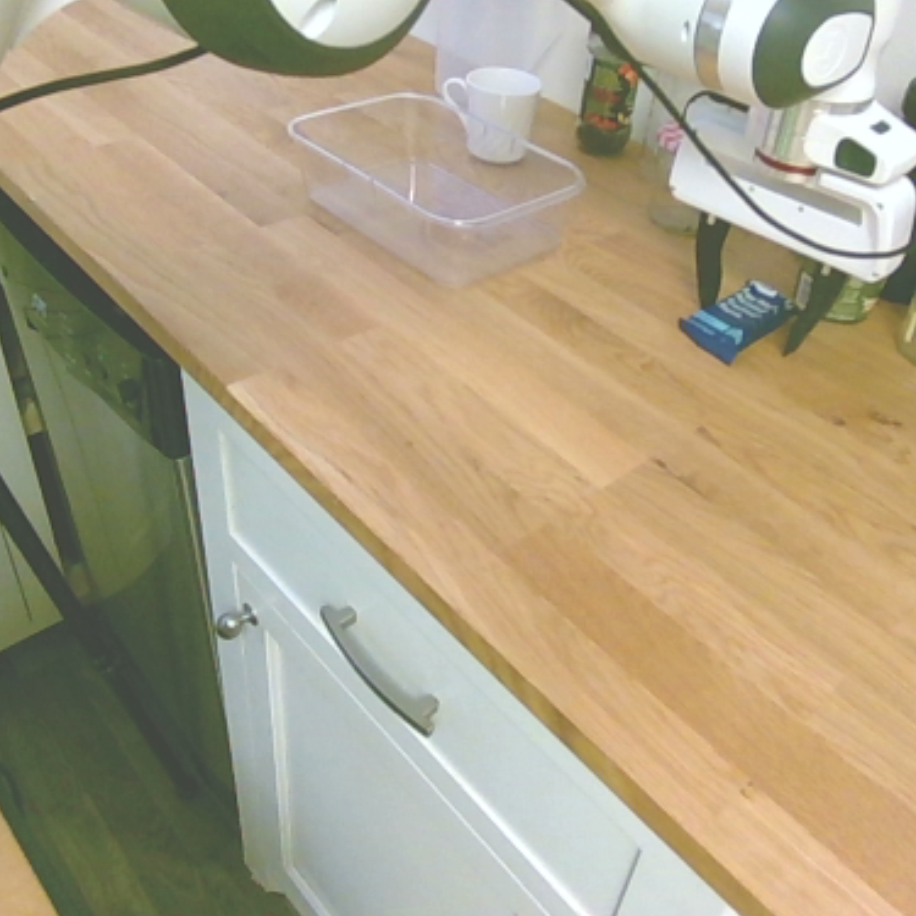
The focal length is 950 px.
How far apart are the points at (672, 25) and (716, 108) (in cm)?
16.2
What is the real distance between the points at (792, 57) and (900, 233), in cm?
18.4
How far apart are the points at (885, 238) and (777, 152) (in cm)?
9.9
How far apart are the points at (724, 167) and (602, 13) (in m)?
0.184
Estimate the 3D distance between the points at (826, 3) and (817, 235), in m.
0.201
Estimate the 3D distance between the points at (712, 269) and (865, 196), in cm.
16.4
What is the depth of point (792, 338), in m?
0.787
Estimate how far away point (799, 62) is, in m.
0.577
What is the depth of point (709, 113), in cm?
76.7
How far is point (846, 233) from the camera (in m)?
0.708
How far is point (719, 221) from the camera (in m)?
0.792
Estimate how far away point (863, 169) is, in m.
0.665
